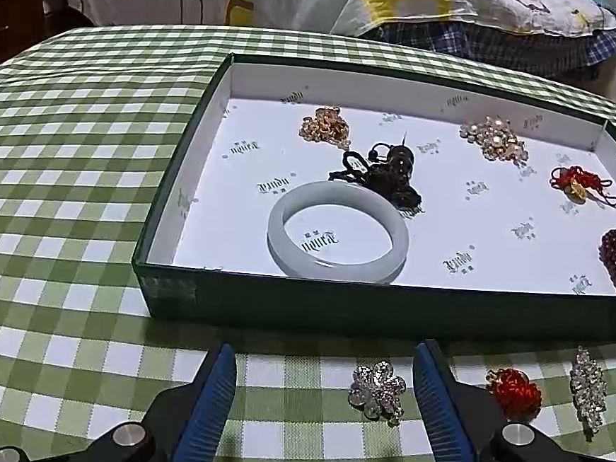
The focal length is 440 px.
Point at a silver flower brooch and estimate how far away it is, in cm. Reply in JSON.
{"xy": [378, 390], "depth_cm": 15.6}
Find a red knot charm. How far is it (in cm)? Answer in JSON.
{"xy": [515, 390], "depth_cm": 15.3}
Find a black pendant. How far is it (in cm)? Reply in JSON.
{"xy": [386, 172], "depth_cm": 24.2}
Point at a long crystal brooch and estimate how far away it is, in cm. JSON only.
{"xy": [589, 388], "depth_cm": 16.5}
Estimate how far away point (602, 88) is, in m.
1.467
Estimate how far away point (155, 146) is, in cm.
26.2
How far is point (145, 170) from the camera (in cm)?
24.4
